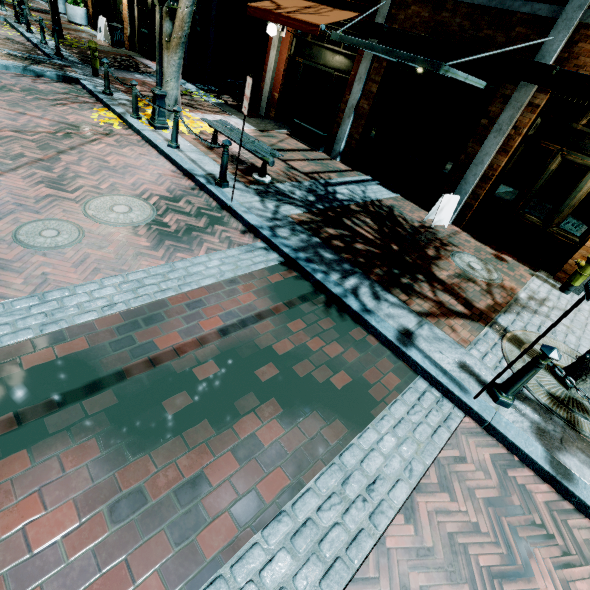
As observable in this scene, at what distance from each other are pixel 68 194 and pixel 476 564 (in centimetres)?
660

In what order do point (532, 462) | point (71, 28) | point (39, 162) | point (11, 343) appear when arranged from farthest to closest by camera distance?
point (71, 28) → point (39, 162) → point (532, 462) → point (11, 343)

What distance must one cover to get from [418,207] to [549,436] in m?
6.34

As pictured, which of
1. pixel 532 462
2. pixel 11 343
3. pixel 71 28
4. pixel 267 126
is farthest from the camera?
pixel 71 28

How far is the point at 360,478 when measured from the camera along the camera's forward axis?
9.27 ft

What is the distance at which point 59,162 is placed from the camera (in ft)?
18.3

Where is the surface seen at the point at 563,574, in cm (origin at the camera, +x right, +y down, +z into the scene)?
(216, 225, 270)

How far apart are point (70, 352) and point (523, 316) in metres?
6.47

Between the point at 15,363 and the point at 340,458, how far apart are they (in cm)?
297

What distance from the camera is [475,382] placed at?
395cm

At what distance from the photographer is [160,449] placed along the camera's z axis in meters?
2.55

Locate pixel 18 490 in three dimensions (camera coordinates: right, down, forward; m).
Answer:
(-1.85, 1.30, 2.12)

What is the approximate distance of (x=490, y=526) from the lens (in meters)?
2.82

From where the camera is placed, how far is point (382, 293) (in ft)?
16.0

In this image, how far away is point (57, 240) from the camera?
403 cm

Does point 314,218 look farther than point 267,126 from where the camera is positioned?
No

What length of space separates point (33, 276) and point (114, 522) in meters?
2.80

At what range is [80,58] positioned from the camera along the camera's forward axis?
1175 centimetres

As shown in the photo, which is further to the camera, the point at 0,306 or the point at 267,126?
the point at 267,126

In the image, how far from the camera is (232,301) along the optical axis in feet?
13.3

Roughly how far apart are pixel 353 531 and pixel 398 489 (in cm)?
58

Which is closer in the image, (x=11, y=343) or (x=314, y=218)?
(x=11, y=343)

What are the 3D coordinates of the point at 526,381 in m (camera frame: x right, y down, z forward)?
(2.50, 0.93, 3.56)
